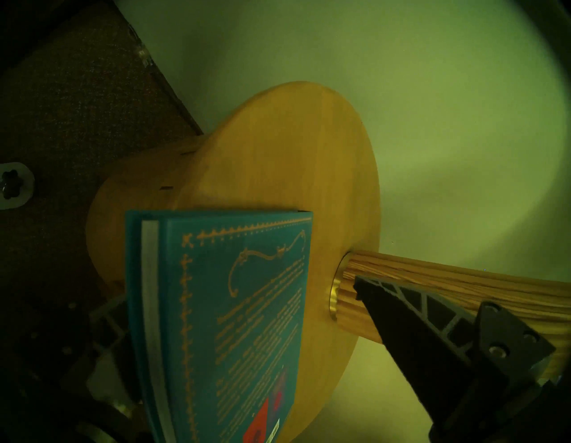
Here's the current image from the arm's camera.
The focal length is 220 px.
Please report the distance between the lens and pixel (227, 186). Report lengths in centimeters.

Estimated at 14 cm.

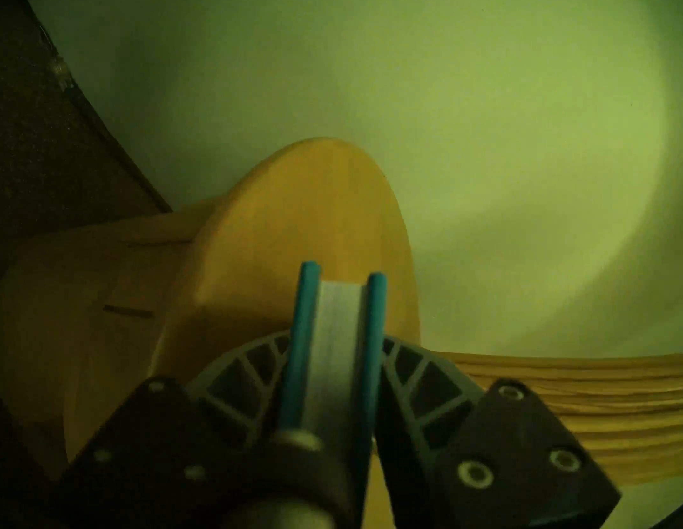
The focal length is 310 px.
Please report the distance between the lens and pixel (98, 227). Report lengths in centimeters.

Estimated at 26 cm.

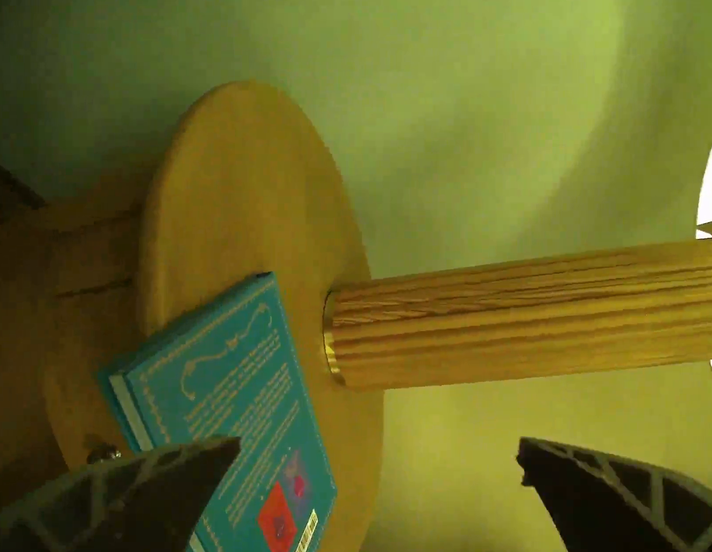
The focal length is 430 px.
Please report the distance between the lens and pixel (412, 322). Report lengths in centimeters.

Estimated at 40 cm.

